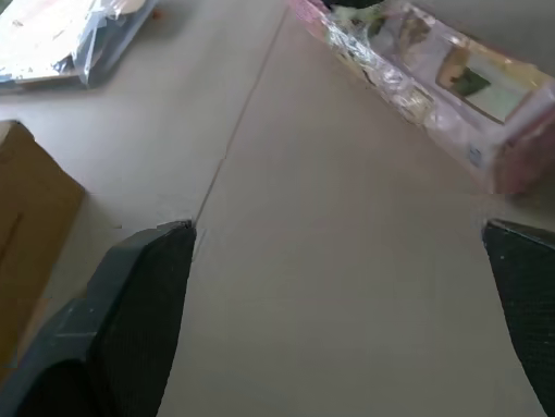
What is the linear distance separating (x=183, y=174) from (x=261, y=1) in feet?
0.763

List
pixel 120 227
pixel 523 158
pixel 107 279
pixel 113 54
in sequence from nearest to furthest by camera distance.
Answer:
pixel 107 279, pixel 523 158, pixel 120 227, pixel 113 54

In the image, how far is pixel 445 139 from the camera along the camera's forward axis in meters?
0.255

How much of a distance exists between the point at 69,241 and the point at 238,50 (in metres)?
0.228

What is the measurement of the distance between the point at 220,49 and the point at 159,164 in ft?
0.481

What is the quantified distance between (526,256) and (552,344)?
17 millimetres

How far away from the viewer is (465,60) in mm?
243

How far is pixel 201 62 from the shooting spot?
0.419m

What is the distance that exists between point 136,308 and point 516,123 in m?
0.208

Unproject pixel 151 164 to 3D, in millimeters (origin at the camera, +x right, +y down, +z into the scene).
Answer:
(-101, -35, 351)

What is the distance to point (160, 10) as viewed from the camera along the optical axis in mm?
507

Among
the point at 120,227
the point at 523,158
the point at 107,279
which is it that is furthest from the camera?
the point at 120,227

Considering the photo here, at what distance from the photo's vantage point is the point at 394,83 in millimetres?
275

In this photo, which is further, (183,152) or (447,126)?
(183,152)

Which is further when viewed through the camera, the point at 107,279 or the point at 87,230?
the point at 87,230

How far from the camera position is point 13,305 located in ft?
0.908

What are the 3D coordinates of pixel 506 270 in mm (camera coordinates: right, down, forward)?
(49, 13, 89)

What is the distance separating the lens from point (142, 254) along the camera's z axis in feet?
0.244

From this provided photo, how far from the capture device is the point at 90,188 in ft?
1.160

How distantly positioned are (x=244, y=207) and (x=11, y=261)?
153 mm

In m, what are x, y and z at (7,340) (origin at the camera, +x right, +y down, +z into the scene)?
(-0.167, 0.082, 0.269)

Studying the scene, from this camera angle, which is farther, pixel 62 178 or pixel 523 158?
pixel 62 178

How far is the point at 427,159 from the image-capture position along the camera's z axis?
10.92 inches
